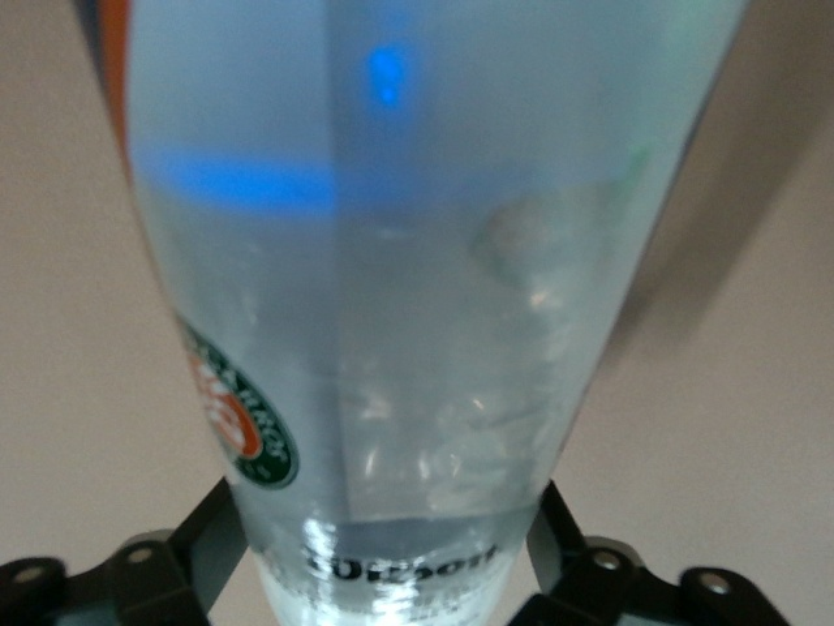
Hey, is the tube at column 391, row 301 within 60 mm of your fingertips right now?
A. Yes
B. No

B

